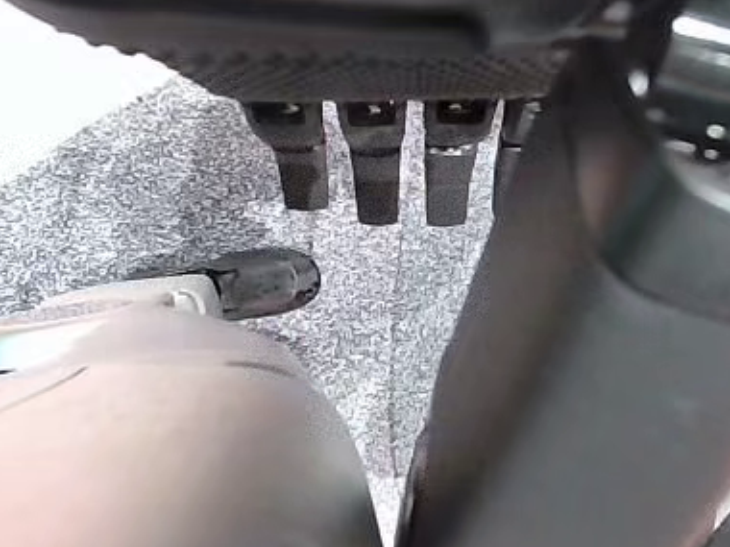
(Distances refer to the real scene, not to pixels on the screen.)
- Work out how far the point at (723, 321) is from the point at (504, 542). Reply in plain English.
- They're about 4.1 centimeters apart.
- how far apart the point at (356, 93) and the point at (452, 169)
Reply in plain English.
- I get 8.0 centimeters.
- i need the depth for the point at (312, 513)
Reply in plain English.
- The point at (312, 513) sits about 9.9 centimeters away.
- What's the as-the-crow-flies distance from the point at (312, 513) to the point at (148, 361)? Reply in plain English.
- I get 7.0 centimeters.
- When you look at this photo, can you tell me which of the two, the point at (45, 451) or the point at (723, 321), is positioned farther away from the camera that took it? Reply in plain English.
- The point at (45, 451) sits farther back.
